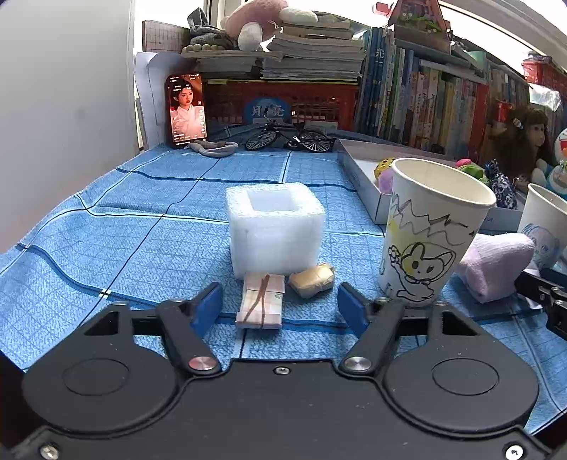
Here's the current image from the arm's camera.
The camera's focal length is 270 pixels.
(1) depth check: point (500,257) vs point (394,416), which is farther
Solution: point (500,257)
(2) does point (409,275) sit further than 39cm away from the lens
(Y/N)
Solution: N.
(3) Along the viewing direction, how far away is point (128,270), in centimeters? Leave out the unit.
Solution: 18.3
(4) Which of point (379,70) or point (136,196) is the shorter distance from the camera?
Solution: point (136,196)
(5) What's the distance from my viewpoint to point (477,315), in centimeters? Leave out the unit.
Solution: 15.5
